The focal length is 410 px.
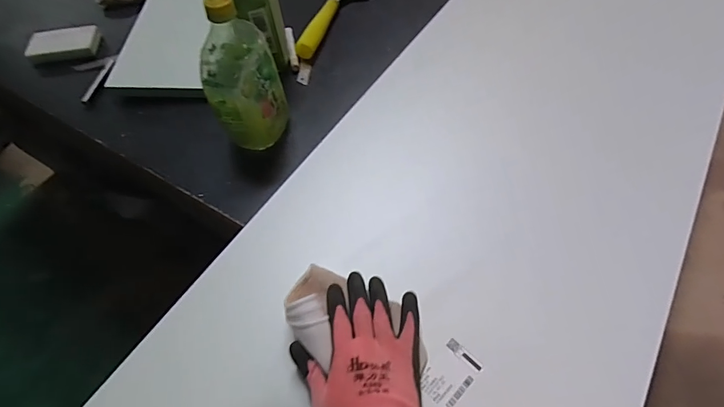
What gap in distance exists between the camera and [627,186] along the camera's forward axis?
0.59m

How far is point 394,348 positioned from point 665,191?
1.585 feet

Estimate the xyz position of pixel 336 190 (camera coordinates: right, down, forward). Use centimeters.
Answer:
(-3.4, -1.8, 54.8)

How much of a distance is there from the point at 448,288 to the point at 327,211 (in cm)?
21.0

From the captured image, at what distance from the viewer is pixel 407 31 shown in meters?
0.69

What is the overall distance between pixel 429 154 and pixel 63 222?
121.2 cm

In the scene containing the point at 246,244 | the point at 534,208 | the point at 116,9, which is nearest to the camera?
the point at 246,244

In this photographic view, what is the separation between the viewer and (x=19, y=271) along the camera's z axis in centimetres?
124.0

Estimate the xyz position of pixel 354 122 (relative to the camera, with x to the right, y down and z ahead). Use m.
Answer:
(-0.011, -0.111, 0.568)

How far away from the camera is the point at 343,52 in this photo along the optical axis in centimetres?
67.3

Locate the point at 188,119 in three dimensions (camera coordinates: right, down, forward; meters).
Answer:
(-0.257, -0.124, 0.613)

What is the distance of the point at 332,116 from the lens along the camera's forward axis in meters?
0.62

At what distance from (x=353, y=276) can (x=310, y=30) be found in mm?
430

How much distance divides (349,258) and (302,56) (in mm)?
332

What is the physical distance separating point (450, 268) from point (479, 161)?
0.17 m

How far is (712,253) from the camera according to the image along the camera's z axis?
128.0 centimetres

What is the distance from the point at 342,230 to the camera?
1.805 feet

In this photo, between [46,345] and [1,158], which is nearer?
[46,345]

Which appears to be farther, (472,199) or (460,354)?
(472,199)

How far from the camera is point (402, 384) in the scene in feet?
1.12

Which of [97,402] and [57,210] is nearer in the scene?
[97,402]

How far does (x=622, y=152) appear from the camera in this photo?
60.3cm

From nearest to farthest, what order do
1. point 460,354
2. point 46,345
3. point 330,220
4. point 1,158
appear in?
point 460,354, point 330,220, point 46,345, point 1,158
